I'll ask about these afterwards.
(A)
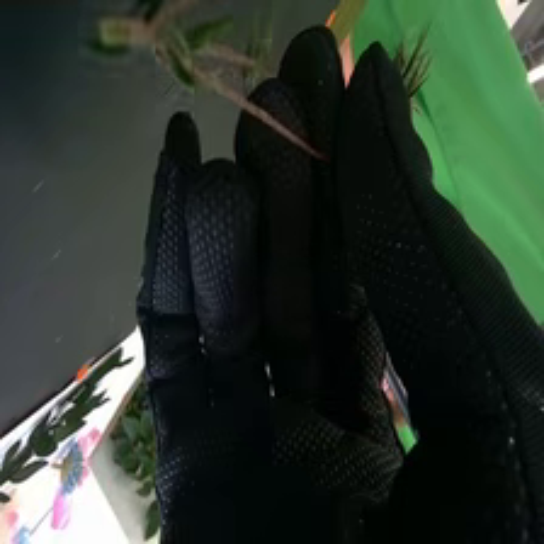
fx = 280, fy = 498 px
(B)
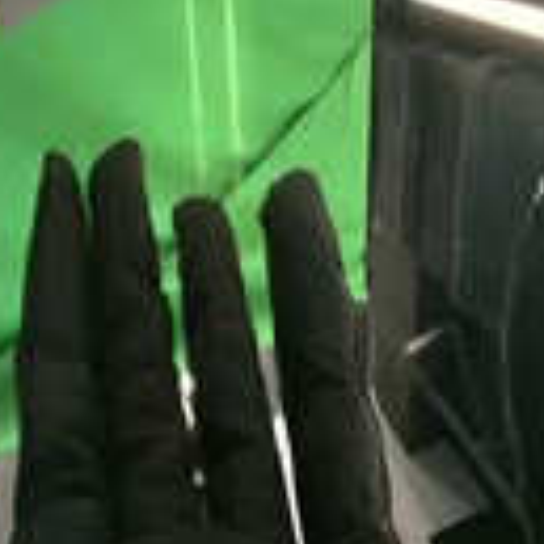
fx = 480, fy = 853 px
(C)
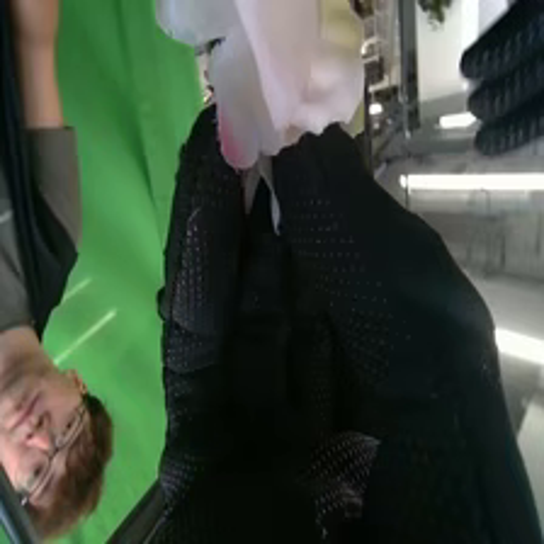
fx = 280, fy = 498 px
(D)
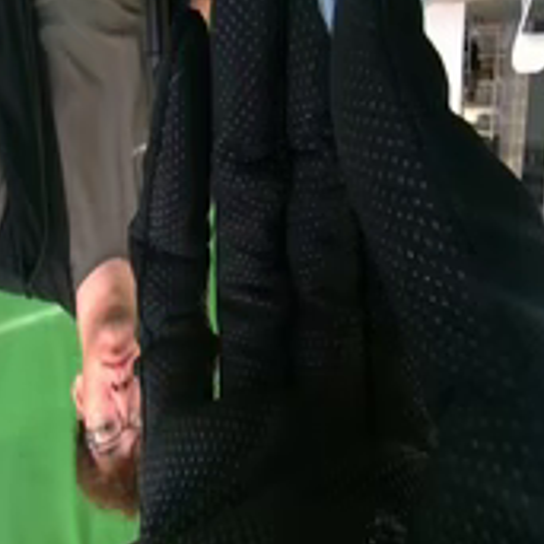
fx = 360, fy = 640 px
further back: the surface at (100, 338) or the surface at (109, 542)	surface at (109, 542)
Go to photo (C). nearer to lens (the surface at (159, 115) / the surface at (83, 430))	surface at (83, 430)
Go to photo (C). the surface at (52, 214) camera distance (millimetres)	615
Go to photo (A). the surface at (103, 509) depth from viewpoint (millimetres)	2594
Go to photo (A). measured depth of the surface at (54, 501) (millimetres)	348
